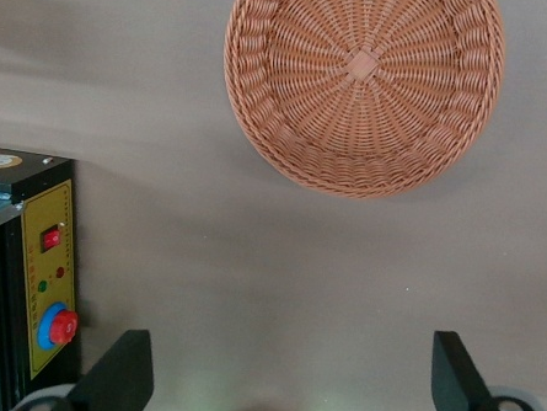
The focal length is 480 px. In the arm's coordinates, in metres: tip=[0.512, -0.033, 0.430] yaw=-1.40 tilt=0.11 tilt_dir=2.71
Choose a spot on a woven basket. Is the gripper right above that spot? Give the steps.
Woven basket: pixel (365, 37)
Going straight down, the gripper lands at: (342, 138)
Gap right in the image ~ 0.027 m
Gap up in the image ~ 0.115 m
Image right, in the arm's axes = (cos(yaw), sin(yaw)) = (cos(-1.40), sin(-1.40)) = (0.170, -0.985)
Image up, in the arm's axes = (-sin(yaw), cos(yaw)) = (0.985, 0.170)
Move = gap right * image right + gap up * image up = 0.027 * (0.170, -0.985) + 0.115 * (0.985, 0.170) = (0.118, -0.007) m
Target = tip + move = (0.512, -0.033) + (0.118, -0.007) = (0.630, -0.040) m
Distance to move = sqrt(0.118**2 + (-0.007)**2) = 0.118 m
Lined up (within 0.02 m)? 0.118 >= 0.02, so no
